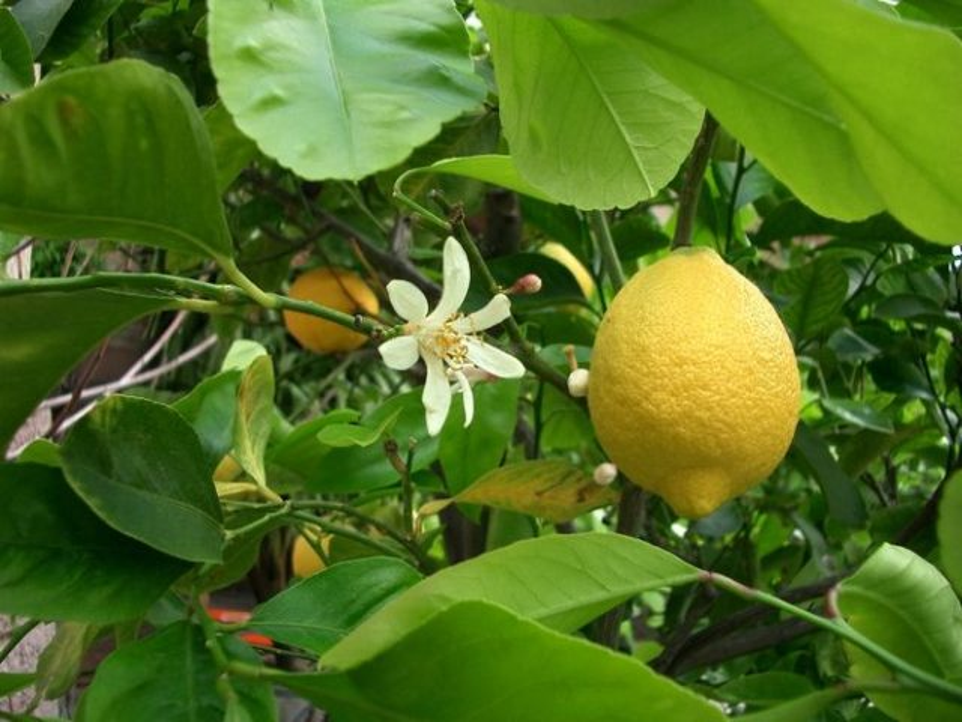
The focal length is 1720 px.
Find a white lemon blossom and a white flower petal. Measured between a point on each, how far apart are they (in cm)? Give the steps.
White lemon blossom: at (447, 339), depth ~ 47.5 cm
White flower petal: at (451, 283), depth ~ 46.9 cm
Gap across the image ~ 1.5 cm
Depth gap = 47.5 - 46.9 = 0.6 cm
Straight-line distance = sqrt(gap across the image**2 + depth gap**2) = sqrt(1.5**2 + 0.6**2) = 1.6 cm
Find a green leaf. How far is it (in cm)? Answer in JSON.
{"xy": [528, 585], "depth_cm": 38.7}
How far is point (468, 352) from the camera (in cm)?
48.1
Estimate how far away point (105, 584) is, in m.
0.406
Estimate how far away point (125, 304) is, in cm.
40.1
